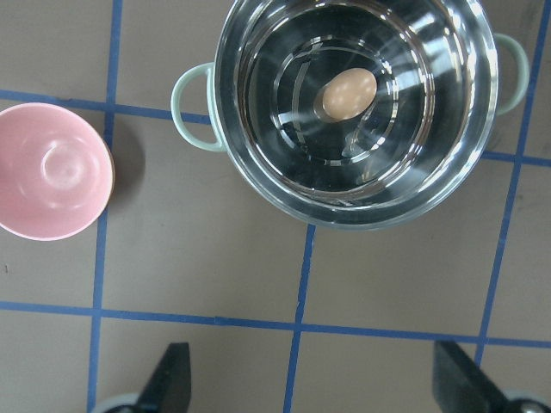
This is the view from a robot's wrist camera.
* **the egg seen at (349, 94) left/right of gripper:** Right
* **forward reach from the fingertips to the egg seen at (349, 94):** 228 millimeters
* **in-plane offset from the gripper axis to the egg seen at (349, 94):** Right by 54 millimeters, up by 141 millimeters
